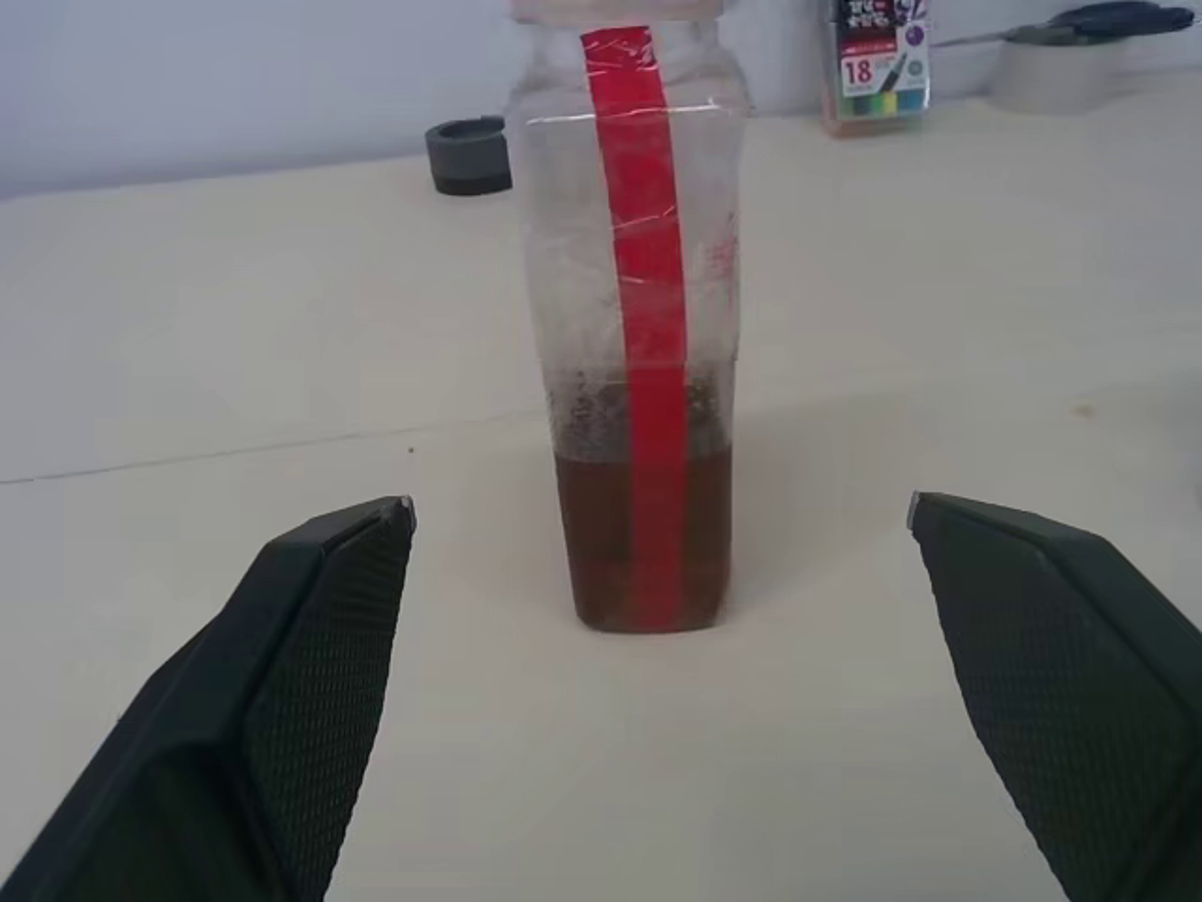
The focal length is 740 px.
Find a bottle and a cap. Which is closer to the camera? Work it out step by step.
Bottle: at (628, 111), depth ≈ 12.6 cm
Cap: at (470, 151), depth ≈ 48.4 cm
Comparison: 12.6 < 48.4
Answer: bottle
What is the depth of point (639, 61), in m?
0.127
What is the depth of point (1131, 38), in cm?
52.3
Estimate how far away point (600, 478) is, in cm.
17.0
